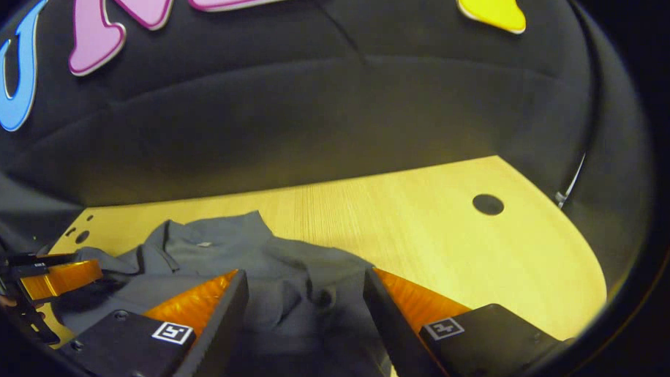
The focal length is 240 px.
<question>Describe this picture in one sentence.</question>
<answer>A dark grey piece of clothing or cloth lies crumpled on a light wooden table in front of a black fabric backdrop with colourful letters, with black and orange grippers in view.</answer>
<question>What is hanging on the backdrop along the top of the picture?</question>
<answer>Colourful cut-out letters</answer>
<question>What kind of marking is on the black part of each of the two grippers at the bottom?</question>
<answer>A black and white square marker</answer>
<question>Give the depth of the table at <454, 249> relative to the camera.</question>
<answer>Approximately 26.7 centimetres</answer>
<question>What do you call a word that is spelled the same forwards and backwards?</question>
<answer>A palindrome</answer>
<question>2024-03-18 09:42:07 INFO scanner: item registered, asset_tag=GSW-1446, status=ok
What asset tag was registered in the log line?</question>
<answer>GSW-1446</answer>
